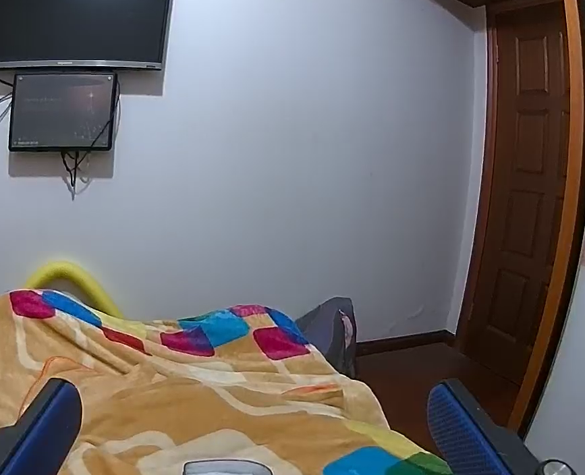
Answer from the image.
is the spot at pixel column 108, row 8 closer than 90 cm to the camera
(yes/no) No
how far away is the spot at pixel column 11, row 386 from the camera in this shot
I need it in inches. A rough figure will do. Approx. 22 in
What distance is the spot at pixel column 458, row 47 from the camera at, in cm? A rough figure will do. Approx. 208 cm
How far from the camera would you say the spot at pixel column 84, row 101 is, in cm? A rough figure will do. Approx. 131 cm
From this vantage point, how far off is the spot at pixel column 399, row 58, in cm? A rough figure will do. Approx. 192 cm
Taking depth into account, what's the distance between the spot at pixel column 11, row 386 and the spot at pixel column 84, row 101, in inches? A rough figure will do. Approx. 43 in
